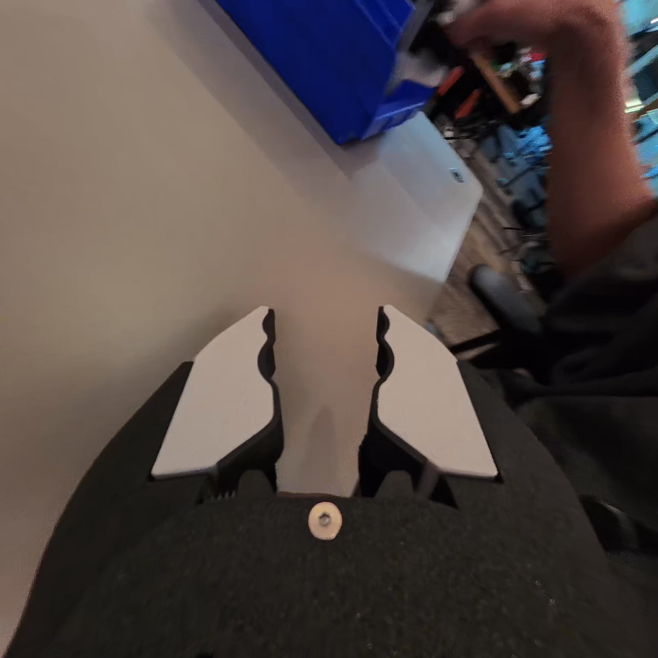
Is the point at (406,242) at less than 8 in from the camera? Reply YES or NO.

NO.

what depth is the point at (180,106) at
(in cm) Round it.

22 cm.

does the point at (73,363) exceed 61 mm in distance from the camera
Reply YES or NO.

YES.

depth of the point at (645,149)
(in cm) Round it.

297 cm.

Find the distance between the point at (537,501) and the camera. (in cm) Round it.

6 cm.

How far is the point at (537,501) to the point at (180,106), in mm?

317 mm.

